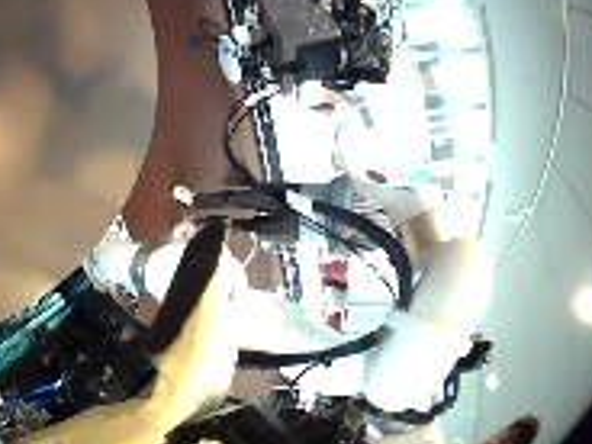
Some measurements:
The real-world distance between the surface at column 11, row 175 and the surface at column 49, row 249 is approximately 0.132 meters.
Comparing how far the surface at column 11, row 175 and the surface at column 181, row 217 are from the camera, the nearer is the surface at column 11, row 175.
The estimated depth of the surface at column 49, row 249 from the camera is 0.265 meters.
